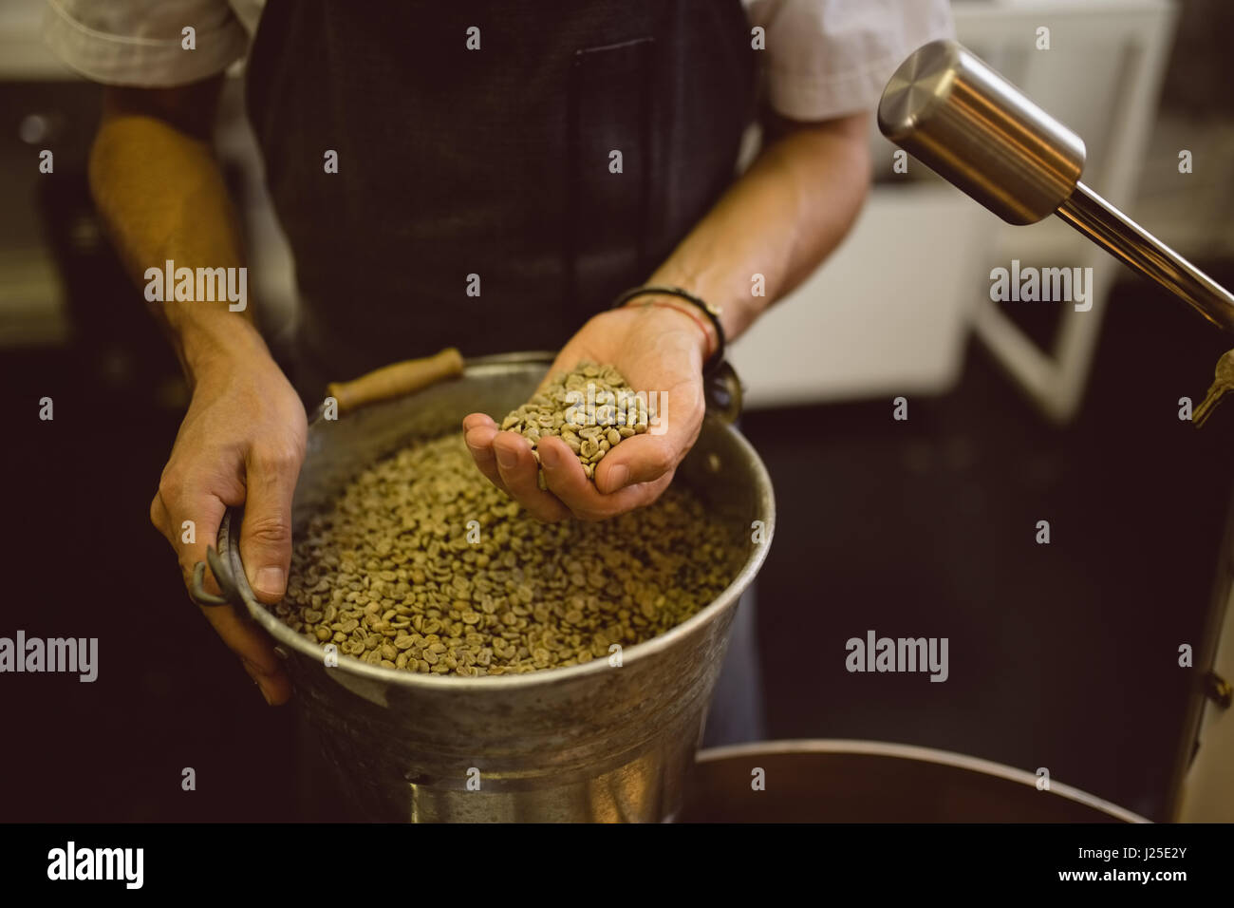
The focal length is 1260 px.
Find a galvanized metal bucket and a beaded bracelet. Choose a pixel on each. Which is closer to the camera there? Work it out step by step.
Galvanized metal bucket: pixel (513, 714), depth ≈ 57.1 cm
Beaded bracelet: pixel (692, 302), depth ≈ 76.4 cm
Compare the depths: 57.1 < 76.4
Closer: galvanized metal bucket
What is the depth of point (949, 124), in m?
0.506
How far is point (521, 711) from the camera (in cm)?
57.0
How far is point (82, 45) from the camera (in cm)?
79.0
